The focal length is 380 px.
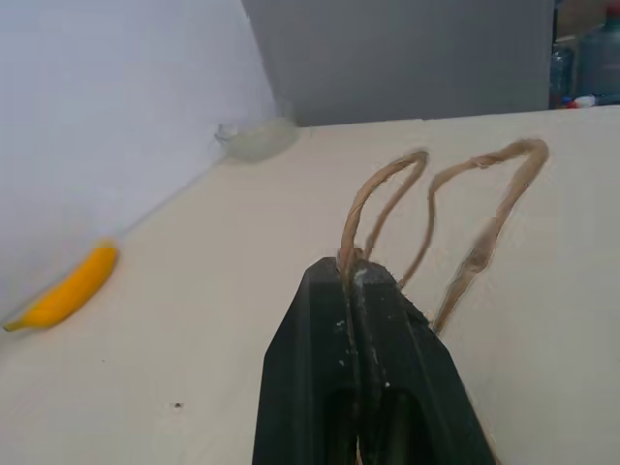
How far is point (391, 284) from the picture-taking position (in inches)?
3.05

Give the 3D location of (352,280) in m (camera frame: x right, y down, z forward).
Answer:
(0.009, 0.009, 0.079)

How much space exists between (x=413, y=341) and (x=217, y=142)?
0.763m

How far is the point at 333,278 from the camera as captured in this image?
0.262 feet

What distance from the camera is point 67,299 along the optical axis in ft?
1.550

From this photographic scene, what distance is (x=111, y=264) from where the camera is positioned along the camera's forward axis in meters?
0.540

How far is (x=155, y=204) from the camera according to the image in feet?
2.251

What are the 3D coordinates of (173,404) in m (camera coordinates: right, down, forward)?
(-0.112, 0.140, 0.314)

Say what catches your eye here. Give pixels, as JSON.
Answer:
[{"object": "tan cord handle", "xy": [383, 199]}]

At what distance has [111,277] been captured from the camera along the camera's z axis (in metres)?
0.527

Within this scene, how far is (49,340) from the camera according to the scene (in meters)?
0.448

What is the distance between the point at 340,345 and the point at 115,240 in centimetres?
64.6

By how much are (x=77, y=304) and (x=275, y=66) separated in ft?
2.005

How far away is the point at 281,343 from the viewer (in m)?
0.068
